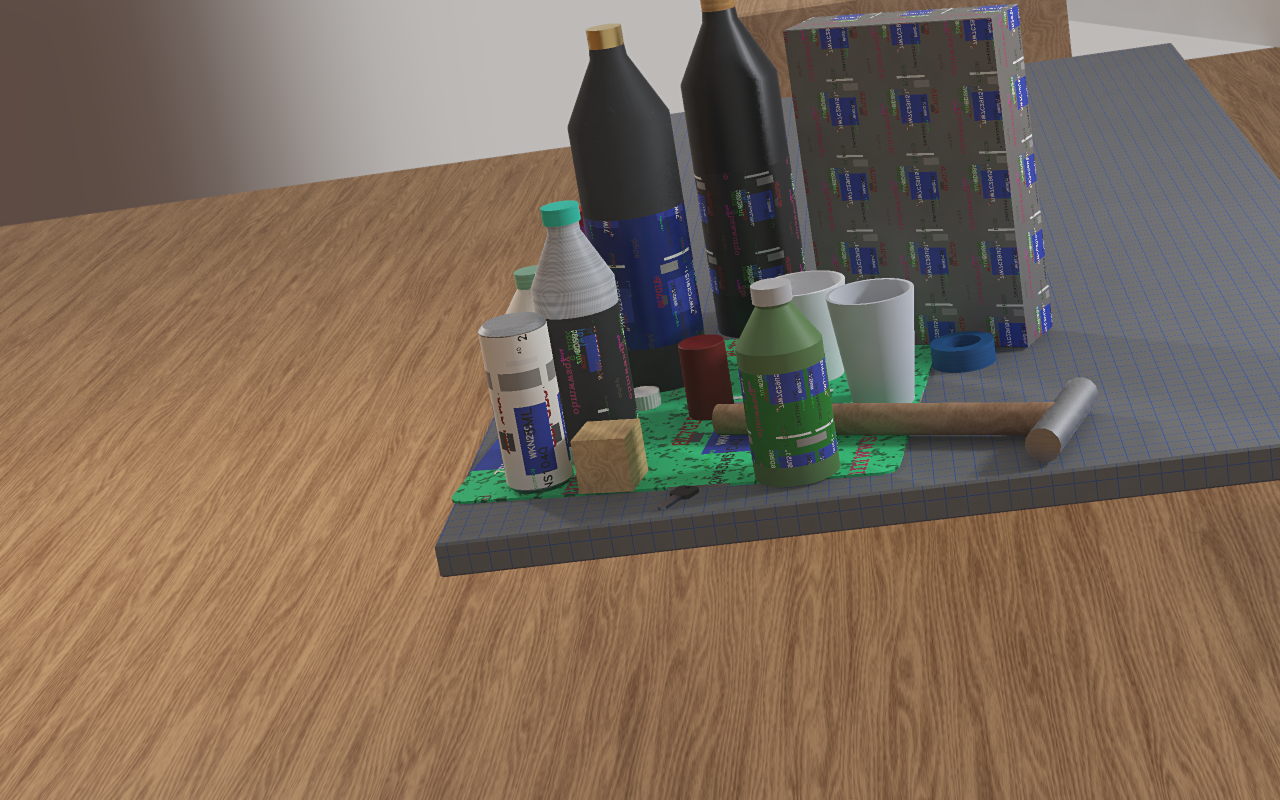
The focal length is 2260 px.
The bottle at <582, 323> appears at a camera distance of 1.76m.
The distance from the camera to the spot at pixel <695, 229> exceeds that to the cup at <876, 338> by 0.71m.
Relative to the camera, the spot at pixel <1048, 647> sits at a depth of 2.86m.
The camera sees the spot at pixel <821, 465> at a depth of 1.68m.
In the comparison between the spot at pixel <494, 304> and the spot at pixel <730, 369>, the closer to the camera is the spot at pixel <730, 369>.
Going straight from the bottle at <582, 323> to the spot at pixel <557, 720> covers 1.23m.
